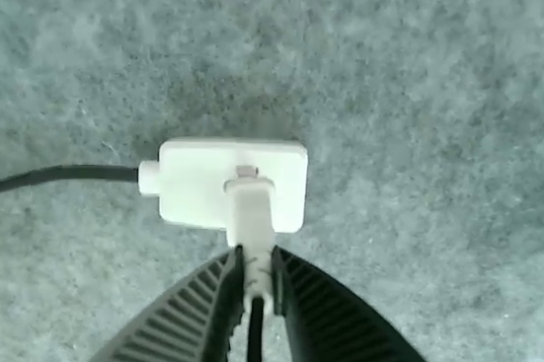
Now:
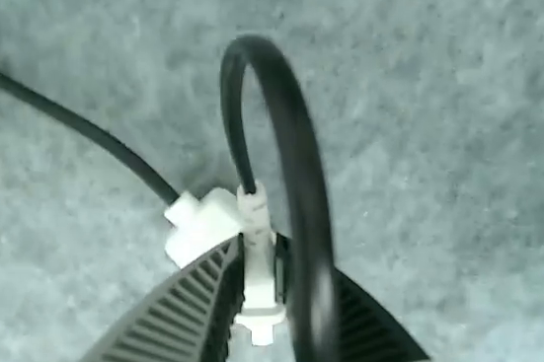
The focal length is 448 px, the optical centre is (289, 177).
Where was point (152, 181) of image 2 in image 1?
hidden
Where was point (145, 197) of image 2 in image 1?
hidden
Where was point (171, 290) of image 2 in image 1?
on the gripper
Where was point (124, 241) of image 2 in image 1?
out of view
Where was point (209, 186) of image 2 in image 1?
hidden
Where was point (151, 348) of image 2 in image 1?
on the gripper
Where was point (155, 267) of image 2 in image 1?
out of view
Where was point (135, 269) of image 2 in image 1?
out of view
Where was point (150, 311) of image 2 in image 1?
on the gripper
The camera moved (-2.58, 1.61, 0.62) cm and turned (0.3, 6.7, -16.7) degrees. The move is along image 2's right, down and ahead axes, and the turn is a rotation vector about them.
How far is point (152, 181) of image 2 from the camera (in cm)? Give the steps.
In image 1: hidden, so can't triangulate
Estimated depth ≈ 14.9 cm
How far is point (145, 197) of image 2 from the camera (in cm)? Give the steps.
In image 1: hidden, so can't triangulate
Estimated depth ≈ 15.2 cm
